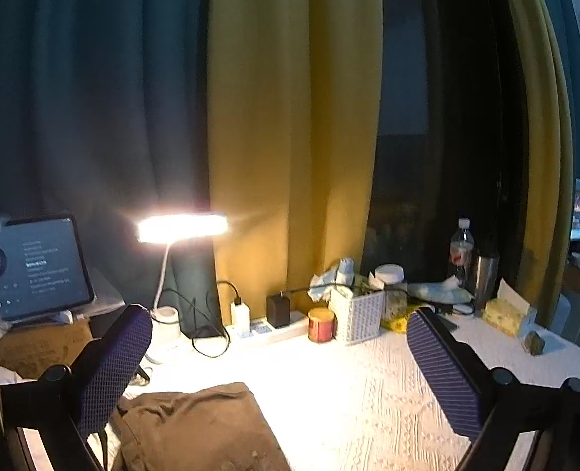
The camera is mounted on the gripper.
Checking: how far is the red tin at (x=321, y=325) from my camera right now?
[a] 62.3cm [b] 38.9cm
a
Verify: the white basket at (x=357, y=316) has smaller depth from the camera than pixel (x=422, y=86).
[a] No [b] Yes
b
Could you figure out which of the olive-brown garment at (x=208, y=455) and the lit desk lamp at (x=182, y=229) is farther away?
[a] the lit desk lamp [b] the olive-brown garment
a
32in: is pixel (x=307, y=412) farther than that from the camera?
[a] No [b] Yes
a
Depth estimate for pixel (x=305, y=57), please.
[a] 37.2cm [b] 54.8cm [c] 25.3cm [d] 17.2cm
b
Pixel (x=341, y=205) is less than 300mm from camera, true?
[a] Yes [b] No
b
